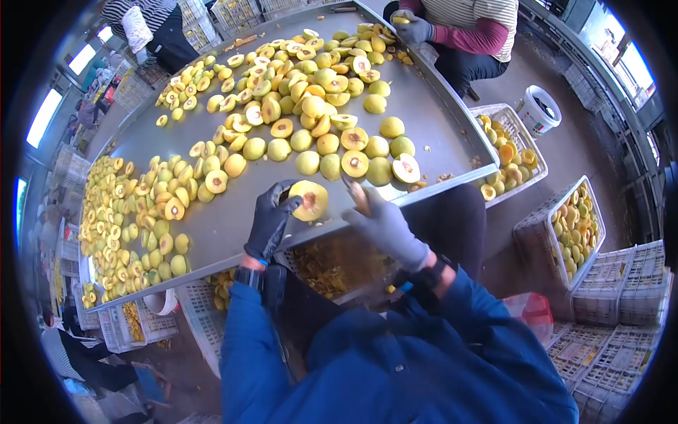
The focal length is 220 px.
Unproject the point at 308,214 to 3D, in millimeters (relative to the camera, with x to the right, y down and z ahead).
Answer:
(-78, -9, 412)

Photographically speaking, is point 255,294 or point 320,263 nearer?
point 255,294

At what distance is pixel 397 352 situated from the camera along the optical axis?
27.7cm

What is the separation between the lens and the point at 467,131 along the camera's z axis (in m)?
0.51

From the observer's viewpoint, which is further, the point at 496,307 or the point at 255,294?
the point at 255,294

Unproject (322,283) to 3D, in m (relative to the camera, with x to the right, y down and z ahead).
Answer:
(-0.088, 0.213, 0.690)

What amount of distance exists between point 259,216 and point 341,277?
394mm

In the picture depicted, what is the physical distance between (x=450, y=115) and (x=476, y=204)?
30.9cm

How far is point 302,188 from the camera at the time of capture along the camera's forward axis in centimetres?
40.3

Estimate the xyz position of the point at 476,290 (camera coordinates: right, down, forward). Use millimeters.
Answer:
(201, 114, 289)

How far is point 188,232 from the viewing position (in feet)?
1.73

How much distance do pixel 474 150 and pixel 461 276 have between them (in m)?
0.38

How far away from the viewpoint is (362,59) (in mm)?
543

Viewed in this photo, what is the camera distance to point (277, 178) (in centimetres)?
54.8

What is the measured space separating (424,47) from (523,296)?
1226 mm

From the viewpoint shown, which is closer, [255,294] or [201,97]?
[255,294]

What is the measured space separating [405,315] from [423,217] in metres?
0.21

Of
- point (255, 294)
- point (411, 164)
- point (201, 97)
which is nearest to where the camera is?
point (255, 294)

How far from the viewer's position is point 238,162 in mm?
529

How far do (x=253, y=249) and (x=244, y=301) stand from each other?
0.09 m

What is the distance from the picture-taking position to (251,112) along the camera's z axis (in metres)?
0.53

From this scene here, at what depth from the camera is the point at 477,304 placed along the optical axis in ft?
0.91

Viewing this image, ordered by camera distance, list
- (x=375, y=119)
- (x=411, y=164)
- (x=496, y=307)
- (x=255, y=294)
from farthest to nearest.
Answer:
1. (x=375, y=119)
2. (x=411, y=164)
3. (x=255, y=294)
4. (x=496, y=307)
